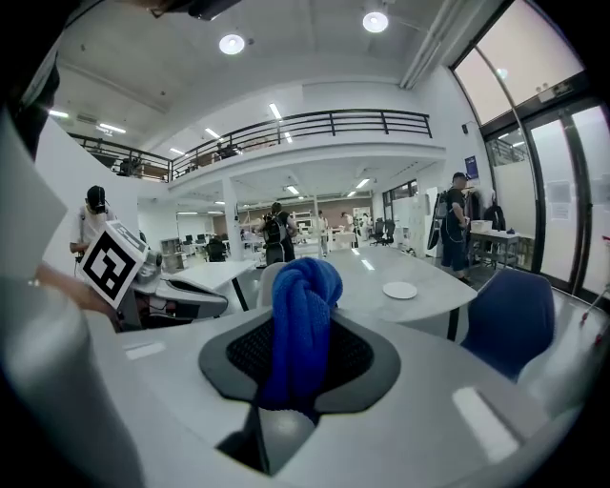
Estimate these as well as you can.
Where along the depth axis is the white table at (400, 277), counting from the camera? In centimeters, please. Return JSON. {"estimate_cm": 70.2}
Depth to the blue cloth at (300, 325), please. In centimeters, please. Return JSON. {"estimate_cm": 7.6}
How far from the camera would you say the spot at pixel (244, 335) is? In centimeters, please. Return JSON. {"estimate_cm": 6.3}
